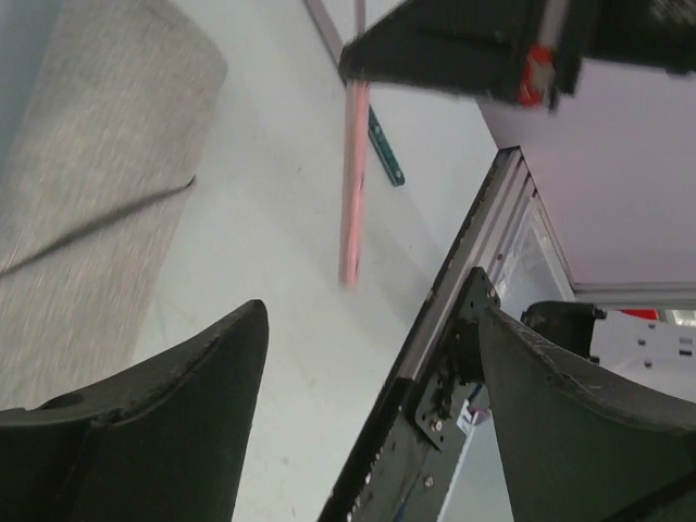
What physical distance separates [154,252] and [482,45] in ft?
0.629

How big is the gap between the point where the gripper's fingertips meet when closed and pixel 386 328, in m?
0.281

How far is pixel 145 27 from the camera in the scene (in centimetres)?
25.5

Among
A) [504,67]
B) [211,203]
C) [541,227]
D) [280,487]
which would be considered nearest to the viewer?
[504,67]

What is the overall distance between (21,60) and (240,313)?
0.665 ft

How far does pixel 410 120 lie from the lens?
0.467 m

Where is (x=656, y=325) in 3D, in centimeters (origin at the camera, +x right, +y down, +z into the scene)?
(24.6, 5.2, 35.5)

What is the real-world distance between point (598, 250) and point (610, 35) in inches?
24.38

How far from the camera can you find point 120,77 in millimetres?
246

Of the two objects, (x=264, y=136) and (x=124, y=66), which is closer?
(x=124, y=66)

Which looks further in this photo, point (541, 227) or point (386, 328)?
point (541, 227)

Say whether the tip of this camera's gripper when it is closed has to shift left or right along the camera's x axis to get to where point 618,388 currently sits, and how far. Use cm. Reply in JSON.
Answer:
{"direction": "right", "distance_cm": 3.9}

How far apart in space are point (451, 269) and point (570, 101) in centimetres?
26.6

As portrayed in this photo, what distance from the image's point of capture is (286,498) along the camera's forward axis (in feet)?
1.104

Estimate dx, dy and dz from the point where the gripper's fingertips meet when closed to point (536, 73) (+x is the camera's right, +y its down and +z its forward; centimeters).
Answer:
(5.8, -8.4, 1.1)

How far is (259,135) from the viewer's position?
0.337 metres

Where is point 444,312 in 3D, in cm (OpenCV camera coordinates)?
(10.1, 5.4, 48.1)

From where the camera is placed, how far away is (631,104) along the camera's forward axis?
0.525 meters

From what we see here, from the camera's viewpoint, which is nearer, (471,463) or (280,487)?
(280,487)

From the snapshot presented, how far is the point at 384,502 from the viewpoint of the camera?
1.332ft

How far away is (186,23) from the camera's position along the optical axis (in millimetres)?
281

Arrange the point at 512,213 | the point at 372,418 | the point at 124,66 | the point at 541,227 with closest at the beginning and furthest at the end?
the point at 124,66
the point at 372,418
the point at 512,213
the point at 541,227

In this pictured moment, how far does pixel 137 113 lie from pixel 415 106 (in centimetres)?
29.5

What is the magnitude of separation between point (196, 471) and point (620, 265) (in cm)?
75.6

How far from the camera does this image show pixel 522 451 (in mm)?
102

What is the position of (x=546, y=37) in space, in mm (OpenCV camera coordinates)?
(68, -77, 156)

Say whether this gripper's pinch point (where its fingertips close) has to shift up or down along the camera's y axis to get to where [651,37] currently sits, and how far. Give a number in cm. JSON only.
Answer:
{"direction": "up", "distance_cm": 9.5}
